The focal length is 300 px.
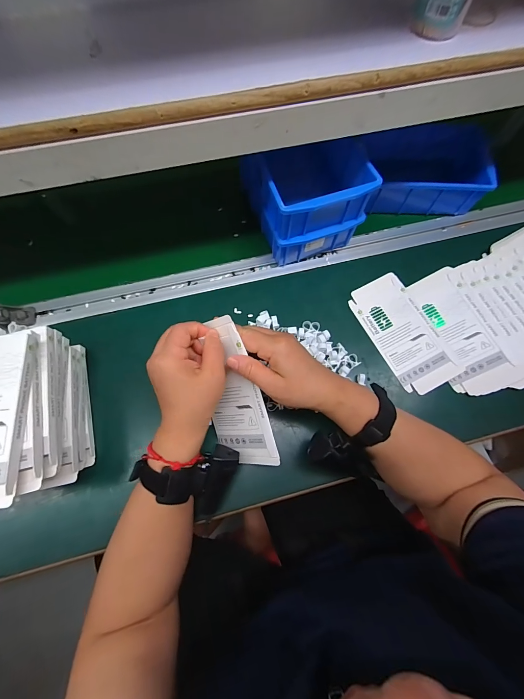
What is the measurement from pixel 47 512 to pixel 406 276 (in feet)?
1.842

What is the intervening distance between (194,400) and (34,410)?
150mm

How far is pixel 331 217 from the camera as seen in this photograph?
0.396 metres

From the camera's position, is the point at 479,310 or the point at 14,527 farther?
the point at 479,310

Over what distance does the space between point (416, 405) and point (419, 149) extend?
420mm

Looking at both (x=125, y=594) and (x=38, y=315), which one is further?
(x=38, y=315)

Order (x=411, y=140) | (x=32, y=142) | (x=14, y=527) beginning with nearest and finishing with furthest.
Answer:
(x=32, y=142)
(x=14, y=527)
(x=411, y=140)

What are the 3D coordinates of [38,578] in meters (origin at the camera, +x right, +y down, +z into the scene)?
(-0.703, 0.719, 0.948)

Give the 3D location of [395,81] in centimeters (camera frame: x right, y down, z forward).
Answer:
(12.2, -24.6, 27.7)

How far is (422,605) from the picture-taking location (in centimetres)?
21.9

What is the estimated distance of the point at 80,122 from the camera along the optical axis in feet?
0.801

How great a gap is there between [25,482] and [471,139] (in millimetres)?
740

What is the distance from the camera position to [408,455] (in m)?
0.315

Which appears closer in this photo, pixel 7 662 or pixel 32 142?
pixel 32 142

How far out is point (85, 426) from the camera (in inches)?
14.51

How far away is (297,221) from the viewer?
378 mm

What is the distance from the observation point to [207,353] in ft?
1.024

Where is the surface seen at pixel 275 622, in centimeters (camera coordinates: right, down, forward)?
(1.3, 26.1, 28.9)

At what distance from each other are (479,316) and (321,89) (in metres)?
0.343

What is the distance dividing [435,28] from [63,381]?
50.4 cm

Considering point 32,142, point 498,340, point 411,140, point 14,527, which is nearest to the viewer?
point 32,142

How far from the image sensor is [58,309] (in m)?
0.440

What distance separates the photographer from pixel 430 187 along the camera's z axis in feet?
1.490
